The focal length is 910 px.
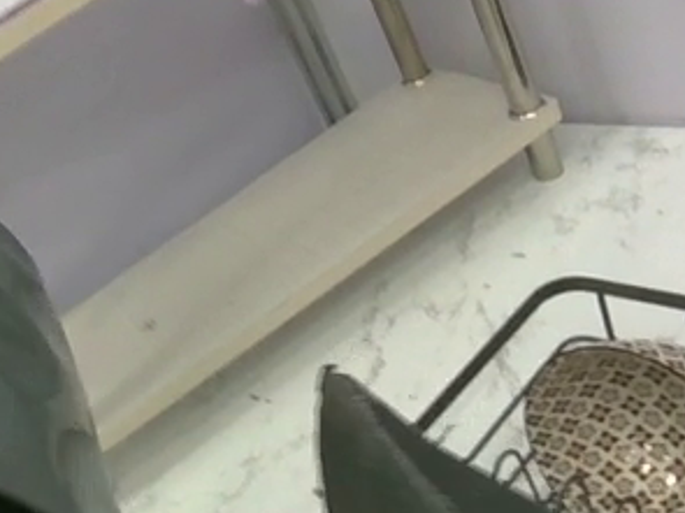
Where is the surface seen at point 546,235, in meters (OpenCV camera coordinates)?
(0.156, -0.016, 0.746)

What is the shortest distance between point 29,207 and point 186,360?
25.6 cm

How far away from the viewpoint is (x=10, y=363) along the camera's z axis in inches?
4.36

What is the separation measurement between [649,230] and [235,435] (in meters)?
0.339

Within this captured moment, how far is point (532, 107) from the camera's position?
768 mm

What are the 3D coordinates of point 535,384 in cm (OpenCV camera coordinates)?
(9.6, 6.5, 48.7)

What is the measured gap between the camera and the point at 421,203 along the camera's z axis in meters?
0.735

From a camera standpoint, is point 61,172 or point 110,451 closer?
point 110,451

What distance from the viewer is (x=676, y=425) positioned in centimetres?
43.5

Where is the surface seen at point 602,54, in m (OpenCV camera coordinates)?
(0.209, -0.166, 0.793)

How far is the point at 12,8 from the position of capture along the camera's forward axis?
0.543 metres

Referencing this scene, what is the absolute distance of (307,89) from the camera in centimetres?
102.1

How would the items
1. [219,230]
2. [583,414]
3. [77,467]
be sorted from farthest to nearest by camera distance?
[219,230] > [583,414] > [77,467]

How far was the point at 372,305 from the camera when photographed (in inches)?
29.97

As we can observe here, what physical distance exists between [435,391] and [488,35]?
11.03 inches

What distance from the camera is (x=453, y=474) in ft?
0.334

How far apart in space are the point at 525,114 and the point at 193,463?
38.5cm

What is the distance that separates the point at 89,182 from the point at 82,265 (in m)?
0.083

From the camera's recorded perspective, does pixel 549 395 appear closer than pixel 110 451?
Yes

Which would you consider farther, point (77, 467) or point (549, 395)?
point (549, 395)

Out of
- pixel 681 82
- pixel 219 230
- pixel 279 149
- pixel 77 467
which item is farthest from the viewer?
pixel 279 149

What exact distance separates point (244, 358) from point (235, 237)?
0.360 ft

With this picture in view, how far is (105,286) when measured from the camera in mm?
889
